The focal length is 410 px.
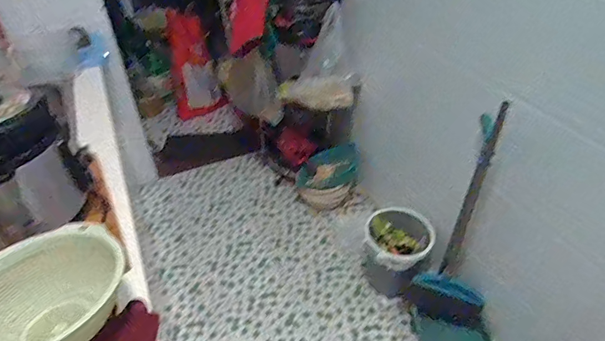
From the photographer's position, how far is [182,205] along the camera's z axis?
2282mm

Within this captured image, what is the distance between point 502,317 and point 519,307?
9.6 cm

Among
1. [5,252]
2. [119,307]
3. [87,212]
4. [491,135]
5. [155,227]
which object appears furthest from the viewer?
[155,227]

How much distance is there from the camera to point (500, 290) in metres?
1.47

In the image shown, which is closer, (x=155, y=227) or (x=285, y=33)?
(x=285, y=33)

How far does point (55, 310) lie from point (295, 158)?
65.61 inches

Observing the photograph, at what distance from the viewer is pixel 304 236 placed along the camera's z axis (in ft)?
6.77

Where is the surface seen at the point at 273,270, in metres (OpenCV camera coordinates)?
(-0.134, 0.458, 1.895)

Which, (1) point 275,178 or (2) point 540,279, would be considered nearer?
(2) point 540,279

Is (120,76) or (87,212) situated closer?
(87,212)

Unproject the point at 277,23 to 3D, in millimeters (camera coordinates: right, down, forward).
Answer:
(-115, -686, 1910)

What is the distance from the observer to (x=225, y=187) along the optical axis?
239.2 centimetres

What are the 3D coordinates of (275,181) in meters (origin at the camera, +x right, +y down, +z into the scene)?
(-0.162, 0.063, 2.419)

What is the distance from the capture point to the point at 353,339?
1.63 metres

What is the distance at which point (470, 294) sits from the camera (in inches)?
60.62

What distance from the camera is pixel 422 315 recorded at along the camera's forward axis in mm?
1677

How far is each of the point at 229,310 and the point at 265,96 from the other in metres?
1.03

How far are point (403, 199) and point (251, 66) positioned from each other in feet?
3.26

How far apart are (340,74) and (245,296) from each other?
1073 mm

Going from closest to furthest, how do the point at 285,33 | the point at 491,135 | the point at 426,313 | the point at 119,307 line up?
the point at 119,307 < the point at 491,135 < the point at 426,313 < the point at 285,33

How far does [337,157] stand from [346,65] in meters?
0.51

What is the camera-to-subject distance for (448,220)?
1915mm

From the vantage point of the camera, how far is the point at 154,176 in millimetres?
2449
